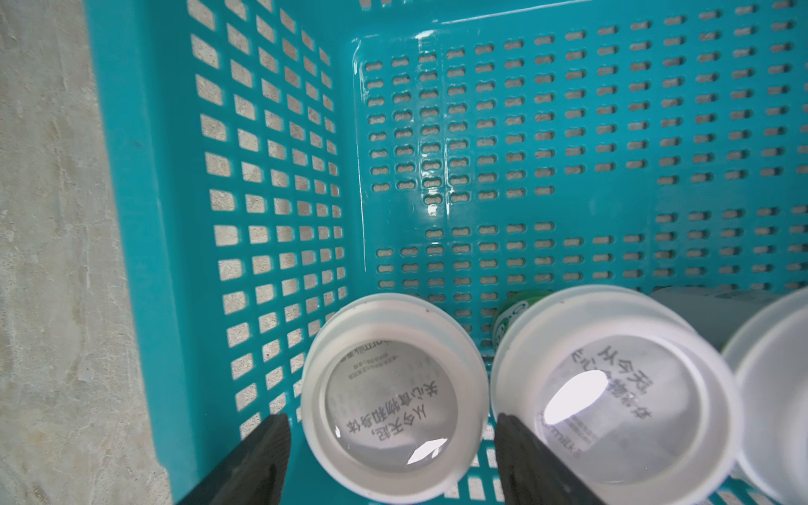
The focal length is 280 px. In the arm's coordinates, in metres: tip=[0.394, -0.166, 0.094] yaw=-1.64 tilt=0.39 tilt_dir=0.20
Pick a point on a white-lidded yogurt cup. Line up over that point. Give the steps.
White-lidded yogurt cup: pixel (394, 400)
Spot straight below the gripper: (397, 401)
Offset right in the picture: about -0.001 m
Offset up in the picture: about 0.000 m
Picture right, in the arm's axes = (cos(yaw), sin(yaw)) = (cos(-1.64), sin(-1.64)) = (-0.069, -0.998)
Picture up, in the arm's axes = (-sin(yaw), cos(yaw)) = (0.998, -0.069)
Move = offset right * picture right + offset up * picture up = -0.001 * (-0.069, -0.998) + 0.000 * (0.998, -0.069) = (0.000, 0.001) m
New position = tip + move = (0.394, -0.166) + (0.000, 0.001) = (0.394, -0.165) m
Length of the move = sqrt(0.000^2 + 0.001^2) = 0.001 m
Lined up before the move (within 0.02 m)? 0.001 < 0.02, so yes
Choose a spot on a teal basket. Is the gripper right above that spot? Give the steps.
Teal basket: pixel (458, 153)
Spot straight below the gripper: (397, 401)
Offset right in the picture: about 0.029 m
Offset up in the picture: about 0.101 m
Picture right, in the arm's axes = (cos(yaw), sin(yaw)) = (cos(-1.64), sin(-1.64)) = (-0.069, -0.998)
Picture up, in the arm's axes = (-sin(yaw), cos(yaw)) = (0.998, -0.069)
Move = offset right * picture right + offset up * picture up = 0.029 * (-0.069, -0.998) + 0.101 * (0.998, -0.069) = (0.099, -0.036) m
New position = tip + move = (0.394, -0.166) + (0.099, -0.036) = (0.493, -0.202) m
Length of the move = sqrt(0.099^2 + (-0.036)^2) = 0.105 m
Lined up (within 0.02 m)? 0.105 >= 0.02, so no
